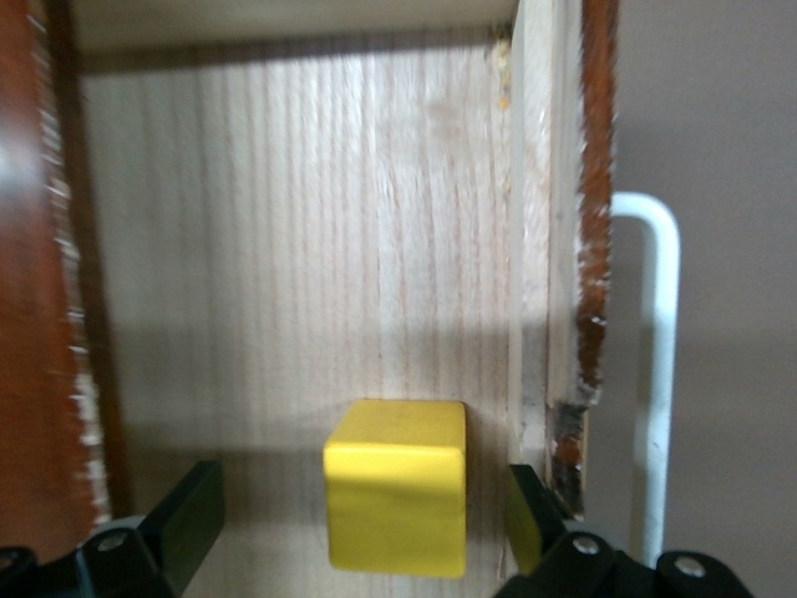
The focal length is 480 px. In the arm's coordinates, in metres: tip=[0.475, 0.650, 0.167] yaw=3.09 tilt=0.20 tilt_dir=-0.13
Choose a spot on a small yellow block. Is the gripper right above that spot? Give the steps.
Small yellow block: at (394, 455)
Where the gripper would land: (372, 471)
Error right in the image ≈ 0.008 m
Error up in the image ≈ 0.006 m
Image right, in the arm's axes = (cos(yaw), sin(yaw)) = (cos(3.09), sin(3.09)) = (-0.999, 0.052)
Image up, in the arm's axes = (-sin(yaw), cos(yaw)) = (-0.052, -0.999)
Move = error right × image right + error up × image up = 0.008 × (-0.999, 0.052) + 0.006 × (-0.052, -0.999) = (-0.008, -0.006) m
New position = tip + move = (0.475, 0.650) + (-0.008, -0.006) = (0.467, 0.644) m
Length of the move = √((-0.008)² + (-0.006)²) = 0.010 m
Lined up (within 0.02 m)? 0.010 < 0.02, so yes
